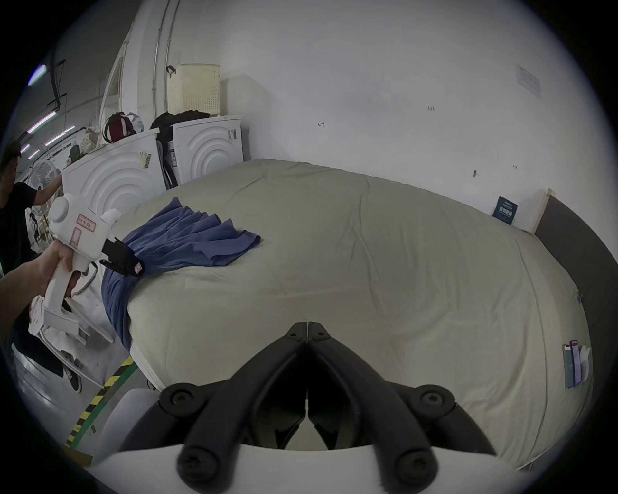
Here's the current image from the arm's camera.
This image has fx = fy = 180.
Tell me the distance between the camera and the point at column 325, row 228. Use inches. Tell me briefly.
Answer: 17.2 in from the camera.
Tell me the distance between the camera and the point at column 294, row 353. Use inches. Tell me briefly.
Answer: 3.0 in from the camera.
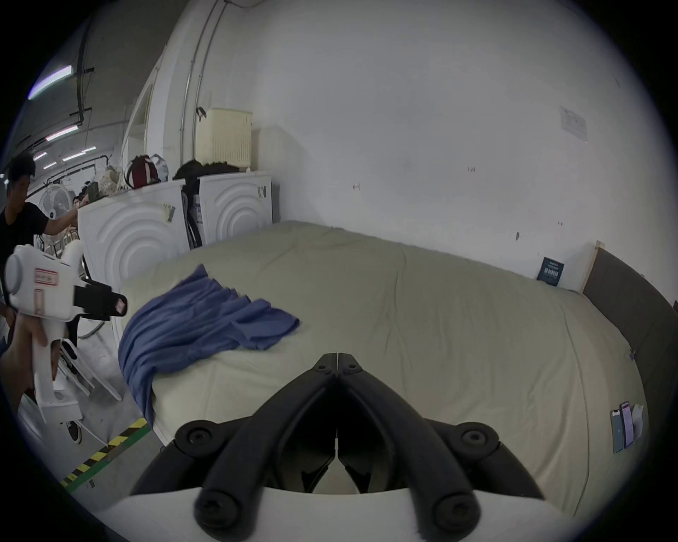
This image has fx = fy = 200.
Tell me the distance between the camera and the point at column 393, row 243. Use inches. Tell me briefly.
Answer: 38.8 in from the camera.
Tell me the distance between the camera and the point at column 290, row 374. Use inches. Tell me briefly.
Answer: 12.1 in from the camera.
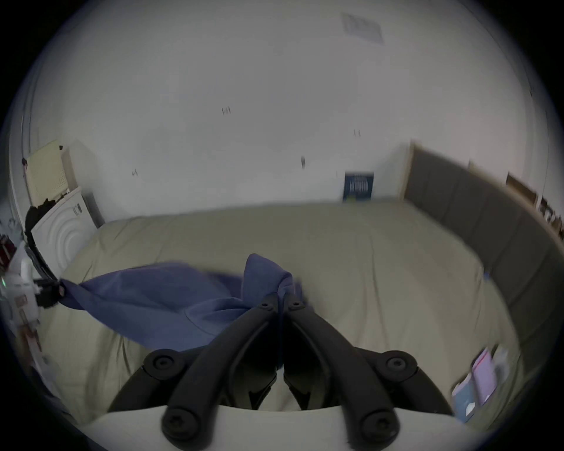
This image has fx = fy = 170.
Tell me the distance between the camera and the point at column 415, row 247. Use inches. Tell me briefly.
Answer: 16.3 in from the camera.
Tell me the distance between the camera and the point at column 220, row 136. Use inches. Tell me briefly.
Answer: 26.3 in from the camera.
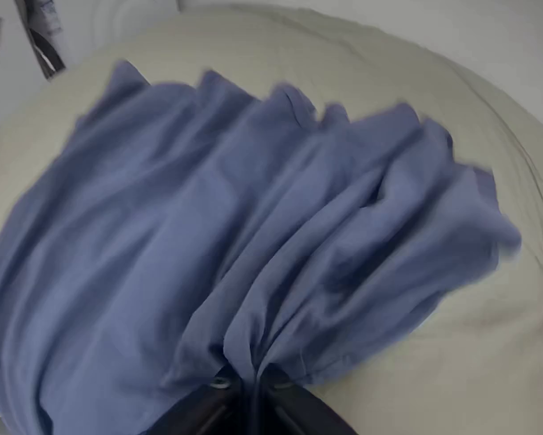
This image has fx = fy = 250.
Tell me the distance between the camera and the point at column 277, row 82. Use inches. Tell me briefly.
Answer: 10.9 in from the camera.
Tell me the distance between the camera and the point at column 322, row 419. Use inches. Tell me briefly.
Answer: 2.3 in from the camera.
